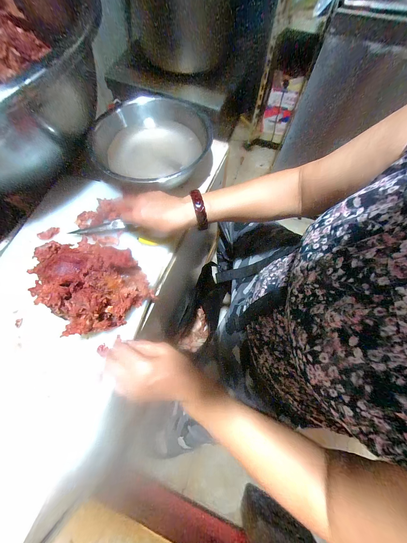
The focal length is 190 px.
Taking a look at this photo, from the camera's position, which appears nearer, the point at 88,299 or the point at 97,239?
the point at 88,299

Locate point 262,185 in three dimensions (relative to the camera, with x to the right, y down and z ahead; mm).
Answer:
(102, -150, 330)

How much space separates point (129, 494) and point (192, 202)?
101.5 cm

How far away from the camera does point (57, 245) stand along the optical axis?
345mm

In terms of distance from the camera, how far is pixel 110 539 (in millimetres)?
413

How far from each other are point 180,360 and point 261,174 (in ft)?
4.843

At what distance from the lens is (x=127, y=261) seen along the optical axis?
329 millimetres

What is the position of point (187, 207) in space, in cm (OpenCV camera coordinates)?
(-2.7, -10.6, 31.6)

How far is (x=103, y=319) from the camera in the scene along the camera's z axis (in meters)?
0.313

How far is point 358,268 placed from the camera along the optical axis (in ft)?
0.551

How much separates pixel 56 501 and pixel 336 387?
646 mm

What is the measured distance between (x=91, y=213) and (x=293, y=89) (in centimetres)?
132.5

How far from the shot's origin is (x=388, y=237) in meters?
0.161

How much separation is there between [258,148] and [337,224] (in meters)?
1.449

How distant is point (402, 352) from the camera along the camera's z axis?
0.449 ft

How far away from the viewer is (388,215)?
16.9cm

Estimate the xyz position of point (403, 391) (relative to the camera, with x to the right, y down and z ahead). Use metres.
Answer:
(0.144, 0.086, 0.137)

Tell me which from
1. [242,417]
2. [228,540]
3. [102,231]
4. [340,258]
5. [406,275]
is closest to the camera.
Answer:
[406,275]

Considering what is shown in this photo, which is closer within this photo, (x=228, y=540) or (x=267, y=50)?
(x=228, y=540)

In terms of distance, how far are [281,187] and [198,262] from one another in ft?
2.420

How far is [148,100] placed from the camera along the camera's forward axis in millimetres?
465

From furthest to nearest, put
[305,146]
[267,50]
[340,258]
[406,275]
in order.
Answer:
1. [305,146]
2. [267,50]
3. [340,258]
4. [406,275]

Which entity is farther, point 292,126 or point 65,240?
point 292,126
